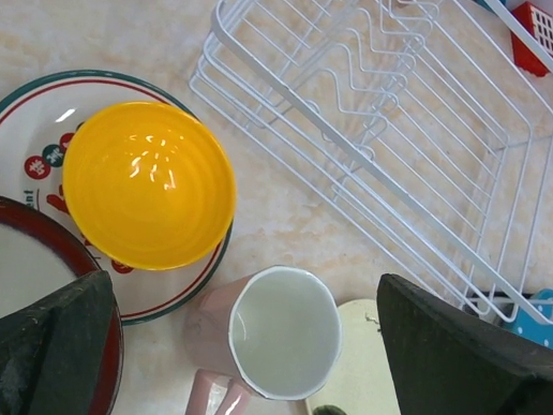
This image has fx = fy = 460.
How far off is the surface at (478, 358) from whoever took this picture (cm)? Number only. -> 8.6
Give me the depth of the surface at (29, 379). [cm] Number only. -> 8.8
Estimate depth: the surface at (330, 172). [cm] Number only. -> 49.1
